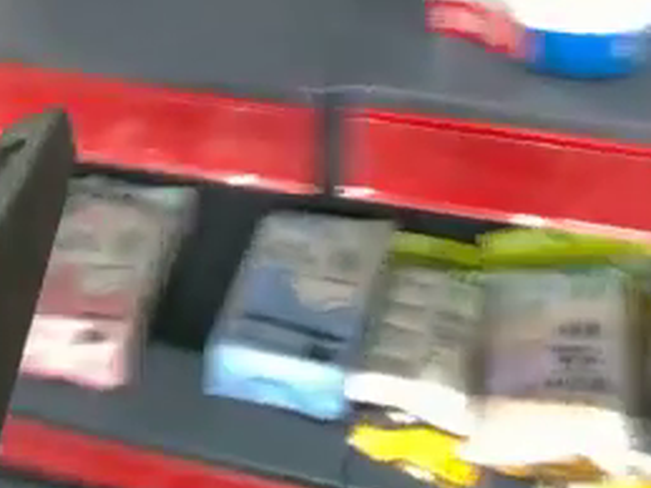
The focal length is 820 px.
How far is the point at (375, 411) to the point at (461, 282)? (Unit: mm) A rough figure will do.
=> Estimated: 140 mm.
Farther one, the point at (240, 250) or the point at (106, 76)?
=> Looks like the point at (240, 250).
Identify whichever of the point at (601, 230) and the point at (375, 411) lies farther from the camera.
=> The point at (375, 411), I'd say.
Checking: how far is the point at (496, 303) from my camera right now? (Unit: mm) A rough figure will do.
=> It's roughly 746 mm from the lens.
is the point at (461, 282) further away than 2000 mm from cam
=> no
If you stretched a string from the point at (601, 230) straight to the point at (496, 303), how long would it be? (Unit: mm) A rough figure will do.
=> It comes to 410 mm.
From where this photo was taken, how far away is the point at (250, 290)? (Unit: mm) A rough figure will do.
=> Looks like 748 mm.
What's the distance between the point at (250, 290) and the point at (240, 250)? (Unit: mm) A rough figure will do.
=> The distance is about 85 mm.
